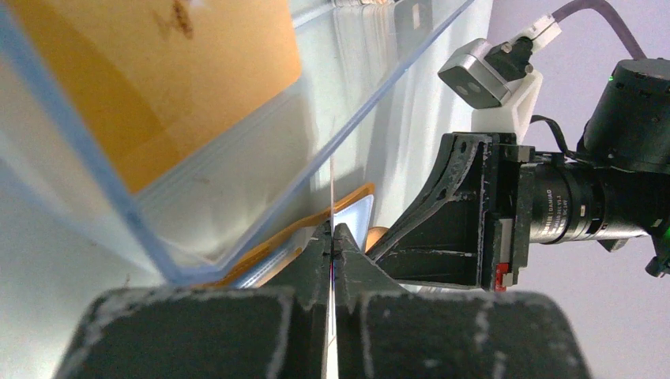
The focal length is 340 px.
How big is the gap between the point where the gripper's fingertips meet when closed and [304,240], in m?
0.03

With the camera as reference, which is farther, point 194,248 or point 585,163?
point 585,163

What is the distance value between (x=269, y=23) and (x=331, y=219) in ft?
0.43

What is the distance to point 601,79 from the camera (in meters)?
0.51

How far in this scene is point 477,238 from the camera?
0.22m

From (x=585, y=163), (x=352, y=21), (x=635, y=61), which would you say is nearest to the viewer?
(x=352, y=21)

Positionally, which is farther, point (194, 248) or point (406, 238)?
point (406, 238)

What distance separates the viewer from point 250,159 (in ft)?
0.45

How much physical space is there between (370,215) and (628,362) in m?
0.66

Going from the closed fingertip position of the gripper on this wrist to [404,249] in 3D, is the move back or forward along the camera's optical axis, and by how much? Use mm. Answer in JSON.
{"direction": "forward", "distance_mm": 80}

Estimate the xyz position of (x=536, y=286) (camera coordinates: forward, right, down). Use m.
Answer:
(0.643, 0.380, 0.184)

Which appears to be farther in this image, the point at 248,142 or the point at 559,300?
the point at 559,300

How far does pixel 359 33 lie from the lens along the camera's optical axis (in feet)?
0.61

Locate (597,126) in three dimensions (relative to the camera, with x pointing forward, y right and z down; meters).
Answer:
(0.217, 0.168, -0.041)

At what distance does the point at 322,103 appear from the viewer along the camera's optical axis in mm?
173

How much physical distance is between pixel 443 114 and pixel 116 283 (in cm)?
37.1

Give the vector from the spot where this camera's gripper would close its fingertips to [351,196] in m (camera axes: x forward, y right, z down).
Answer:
(0.067, 0.011, -0.015)

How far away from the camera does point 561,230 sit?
0.22 meters

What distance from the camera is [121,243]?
0.320ft

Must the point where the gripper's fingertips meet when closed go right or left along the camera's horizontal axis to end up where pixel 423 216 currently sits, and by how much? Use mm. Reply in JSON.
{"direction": "right", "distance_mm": 58}

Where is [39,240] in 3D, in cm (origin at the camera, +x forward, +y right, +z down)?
(7.8, -6.9, 1.2)

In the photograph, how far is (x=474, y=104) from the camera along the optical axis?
9.72 inches

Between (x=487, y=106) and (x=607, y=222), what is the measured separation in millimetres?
110

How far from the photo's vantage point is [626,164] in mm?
211

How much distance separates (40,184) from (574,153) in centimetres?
28.9

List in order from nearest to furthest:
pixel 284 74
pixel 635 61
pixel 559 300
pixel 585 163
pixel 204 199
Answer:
pixel 284 74
pixel 204 199
pixel 635 61
pixel 585 163
pixel 559 300

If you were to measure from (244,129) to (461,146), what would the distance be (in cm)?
14.7
